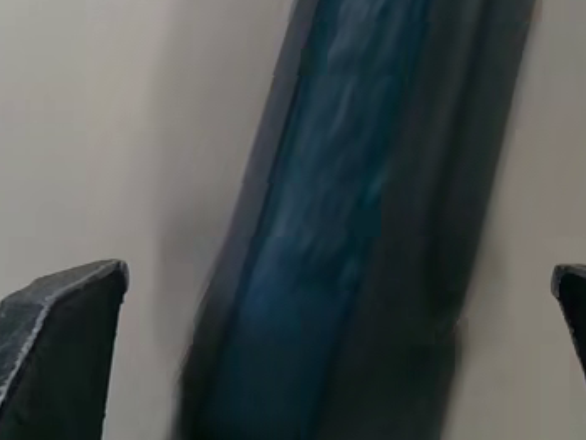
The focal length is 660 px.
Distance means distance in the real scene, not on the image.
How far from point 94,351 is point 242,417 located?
2.4 cm

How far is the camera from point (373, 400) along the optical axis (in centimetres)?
8.5

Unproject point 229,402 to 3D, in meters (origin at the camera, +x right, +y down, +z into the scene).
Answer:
(-0.008, 0.022, 0.081)

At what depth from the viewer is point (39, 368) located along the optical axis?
7.0 cm

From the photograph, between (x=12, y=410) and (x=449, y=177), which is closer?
(x=12, y=410)

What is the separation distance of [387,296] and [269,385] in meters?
0.020

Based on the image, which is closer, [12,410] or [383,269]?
[12,410]

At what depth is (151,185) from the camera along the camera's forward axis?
117 millimetres

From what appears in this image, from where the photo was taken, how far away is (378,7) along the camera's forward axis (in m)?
0.087

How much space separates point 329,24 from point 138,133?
0.153 feet

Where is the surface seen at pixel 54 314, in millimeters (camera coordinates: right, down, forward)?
(-27, 11, 76)

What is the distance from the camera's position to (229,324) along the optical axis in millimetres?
82

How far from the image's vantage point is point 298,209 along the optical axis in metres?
0.083

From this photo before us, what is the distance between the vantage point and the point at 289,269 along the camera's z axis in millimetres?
81

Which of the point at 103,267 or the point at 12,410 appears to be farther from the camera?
the point at 103,267

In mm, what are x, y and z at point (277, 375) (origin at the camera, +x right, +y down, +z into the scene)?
(-2, 19, 80)

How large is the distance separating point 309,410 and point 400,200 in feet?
0.094

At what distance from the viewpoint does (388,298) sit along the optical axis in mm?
89

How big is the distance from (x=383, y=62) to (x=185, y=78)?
46mm

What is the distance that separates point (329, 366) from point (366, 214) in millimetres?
20

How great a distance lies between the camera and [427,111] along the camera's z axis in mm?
86
